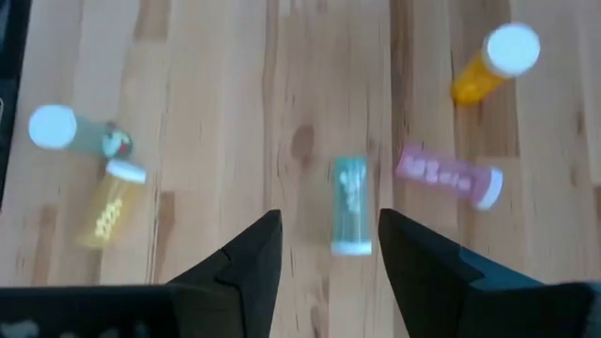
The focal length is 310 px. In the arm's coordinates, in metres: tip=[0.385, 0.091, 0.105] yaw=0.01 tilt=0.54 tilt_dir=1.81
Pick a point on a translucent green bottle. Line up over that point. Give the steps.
Translucent green bottle: at (351, 238)
Where the gripper would land: (342, 220)
Offset right in the image ~ 0.006 m
Offset up in the image ~ -0.012 m
Image right, in the arm's axes = (cos(yaw), sin(yaw)) = (cos(0.01), sin(0.01)) = (1.000, 0.010)
Image up, in the arm's axes = (-sin(yaw), cos(yaw)) = (-0.010, 1.000)
Move = offset right * image right + offset up * image up = 0.006 * (1.000, 0.010) + (-0.012) * (-0.010, 1.000) = (0.006, -0.012) m
Goal = tip + move = (0.385, 0.091) + (0.006, -0.012) = (0.391, 0.079) m
Length of the move = sqrt(0.006**2 + (-0.012)**2) = 0.013 m
Lined up before moving (within 0.02 m)? 0.013 < 0.02, so yes
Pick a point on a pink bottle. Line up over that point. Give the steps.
Pink bottle: at (474, 181)
Where the gripper would land: (342, 220)
Offset right in the image ~ 0.090 m
Offset up in the image ~ 0.027 m
Image right, in the arm's axes = (cos(yaw), sin(yaw)) = (cos(0.01), sin(0.01)) = (1.000, 0.010)
Image up, in the arm's axes = (-sin(yaw), cos(yaw)) = (-0.010, 1.000)
Move = offset right * image right + offset up * image up = 0.090 * (1.000, 0.010) + 0.027 * (-0.010, 1.000) = (0.090, 0.028) m
Goal = tip + move = (0.385, 0.091) + (0.090, 0.028) = (0.475, 0.119) m
Length of the move = sqrt(0.090**2 + 0.028**2) = 0.094 m
Lined up before moving (within 0.02 m)? 0.094 >= 0.02, so no
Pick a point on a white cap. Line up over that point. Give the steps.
White cap: at (512, 43)
Where the gripper would land: (342, 220)
Offset right in the image ~ 0.093 m
Offset up in the image ~ 0.093 m
Image right, in the arm's axes = (cos(yaw), sin(yaw)) = (cos(0.01), sin(0.01)) = (1.000, 0.010)
Image up, in the arm's axes = (-sin(yaw), cos(yaw)) = (-0.010, 1.000)
Move = offset right * image right + offset up * image up = 0.093 * (1.000, 0.010) + 0.093 * (-0.010, 1.000) = (0.092, 0.094) m
Goal = tip + move = (0.385, 0.091) + (0.092, 0.094) = (0.477, 0.185) m
Length of the move = sqrt(0.092**2 + 0.094**2) = 0.132 m
Lined up before moving (within 0.02 m)? 0.132 >= 0.02, so no
